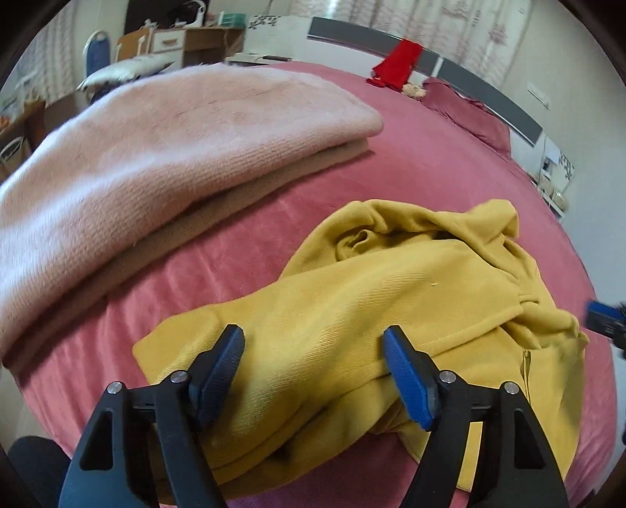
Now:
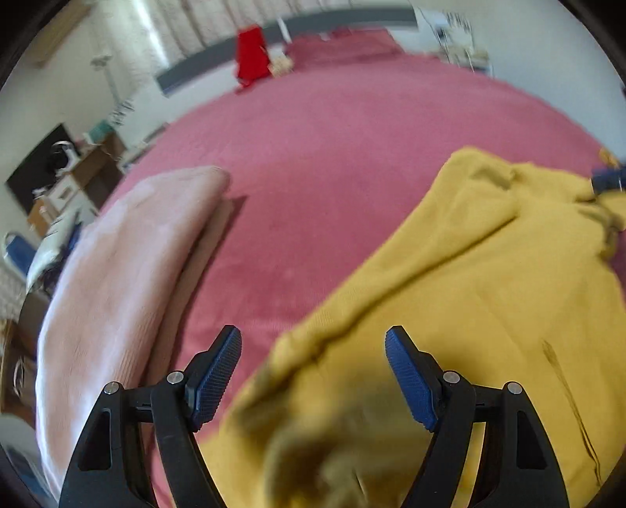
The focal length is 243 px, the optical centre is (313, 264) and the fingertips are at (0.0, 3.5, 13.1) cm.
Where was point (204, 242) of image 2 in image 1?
[339, 151]
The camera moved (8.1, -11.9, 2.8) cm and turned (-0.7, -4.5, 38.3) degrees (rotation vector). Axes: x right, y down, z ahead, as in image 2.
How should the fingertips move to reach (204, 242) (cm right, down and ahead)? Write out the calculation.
Match in image 1: (339, 151)
Lens distortion: too large to triangulate
Estimated depth ≈ 26.2 cm
Right of the camera ≈ -12.6 cm
Down from the camera ≈ -2.5 cm
Offset = (right, down, depth) - fingertips = (-12.6, -2.5, 26.2) - (0.0, 3.5, 13.1) = (-12.6, -6.0, 13.1) cm
Between the fingers? no
